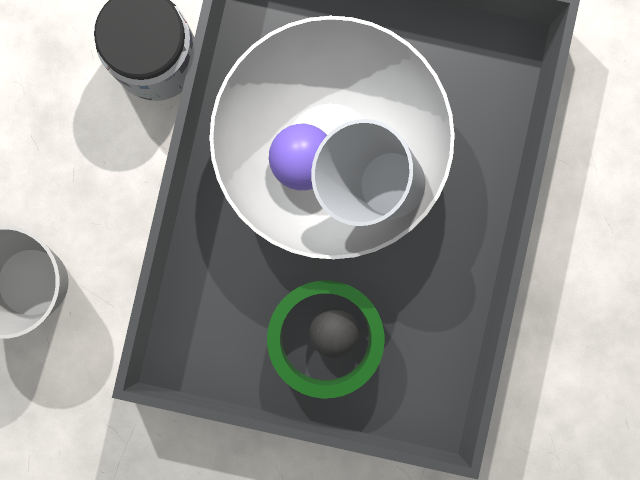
[request] Is point (95, 438) at less than 0.4m from the camera? (yes/no)
[reply] No
[request] Estimate how far the ball seen at (295, 155) lies from the bowl seen at (325, 95) in the physical scene.
[reply] 0.085m
[request] Camera distance of the cup seen at (366, 174)?
[reply] 0.855m
[request] How far off is the ball seen at (295, 155) from whoever took this picture?
[reply] 0.831m
[request] What is the depth value of point (401, 452)?
[reply] 0.811m
[request] Measure how far point (401, 452) and the cup seen at (366, 174) are from each other.
[reply] 0.231m
[request] Tell me the distance between the camera and point (317, 436).
[reply] 0.809m
